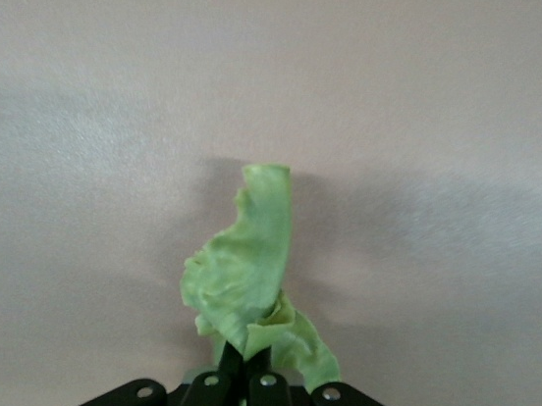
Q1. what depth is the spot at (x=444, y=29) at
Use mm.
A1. It's roughly 172 millimetres from the lens.

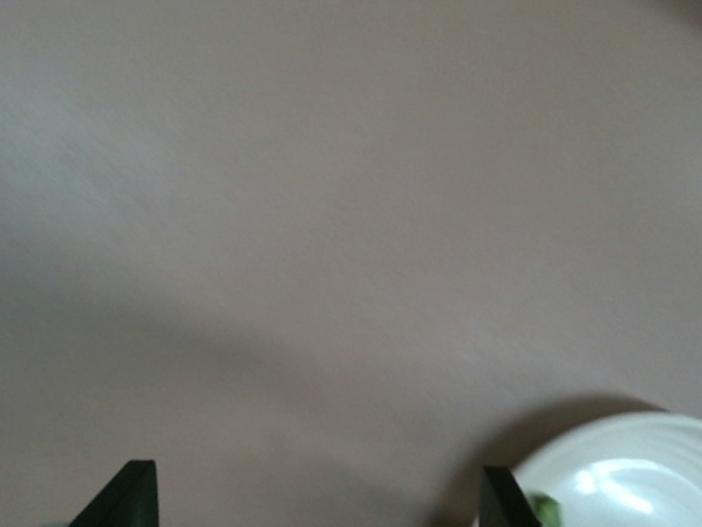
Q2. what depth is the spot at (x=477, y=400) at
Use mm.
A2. It's roughly 281 millimetres from the lens.

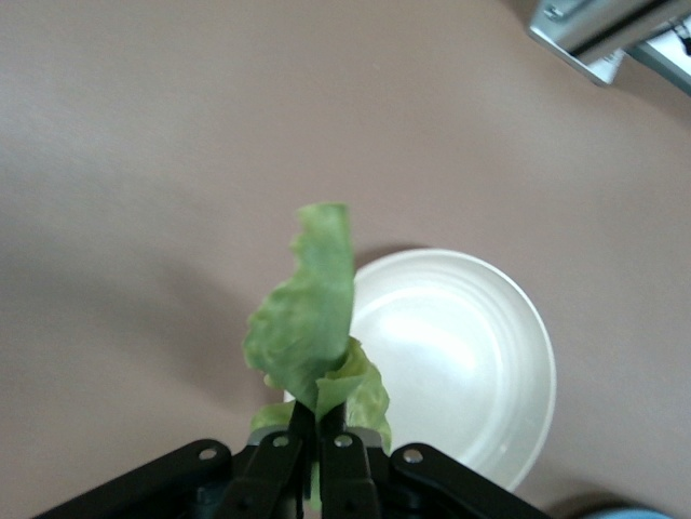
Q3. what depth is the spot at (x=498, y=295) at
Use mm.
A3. It's roughly 304 millimetres from the lens.

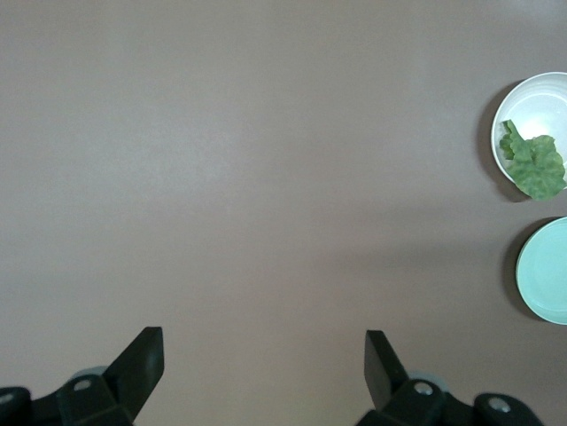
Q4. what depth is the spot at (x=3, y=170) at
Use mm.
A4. It's roughly 612 millimetres from the lens.

